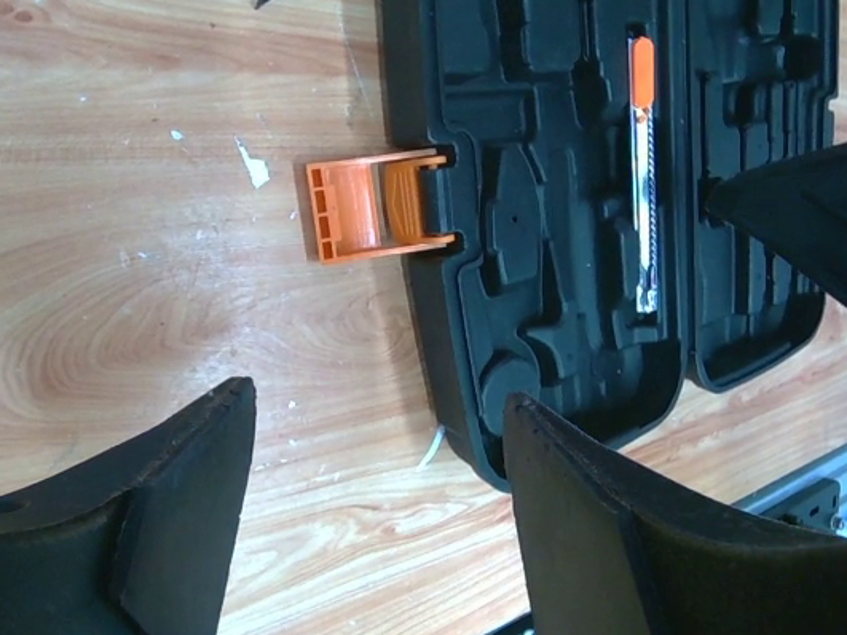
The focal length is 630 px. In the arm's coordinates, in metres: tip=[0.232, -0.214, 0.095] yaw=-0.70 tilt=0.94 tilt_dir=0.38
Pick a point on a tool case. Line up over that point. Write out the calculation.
Tool case: at (509, 29)
Spot straight below the gripper: (247, 356)
Error right in the picture ~ 0.095 m
Error up in the picture ~ 0.126 m
Picture right, in the arm's axes = (cos(yaw), sin(yaw)) = (cos(-0.70), sin(-0.70)) = (0.765, -0.644)
Picture up, in the arm's axes = (-sin(yaw), cos(yaw)) = (0.644, 0.765)
Move = error right * picture right + error up * picture up = 0.095 * (0.765, -0.644) + 0.126 * (0.644, 0.765) = (0.154, 0.035) m
New position = tip + move = (0.232, -0.214) + (0.154, 0.035) = (0.386, -0.179) m
Distance to move = sqrt(0.154**2 + 0.035**2) = 0.158 m
Already lined up (within 0.02 m)? 0.158 >= 0.02, so no
